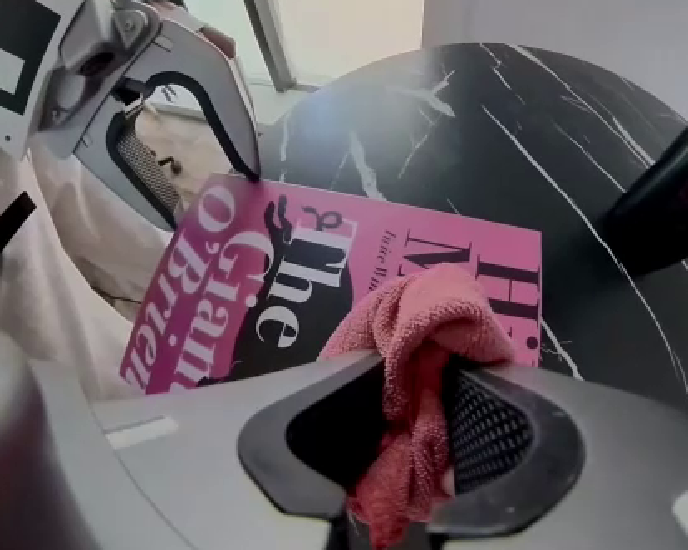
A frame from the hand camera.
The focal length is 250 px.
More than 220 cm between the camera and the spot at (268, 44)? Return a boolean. False
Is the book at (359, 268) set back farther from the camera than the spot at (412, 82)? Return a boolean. False
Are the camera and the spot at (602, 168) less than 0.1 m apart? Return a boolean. False
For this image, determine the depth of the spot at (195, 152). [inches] Roughly 61.7 in.
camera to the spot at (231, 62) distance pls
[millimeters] Roughly 114 mm.
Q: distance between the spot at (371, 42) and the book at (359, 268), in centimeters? Roughly 129.8 cm.
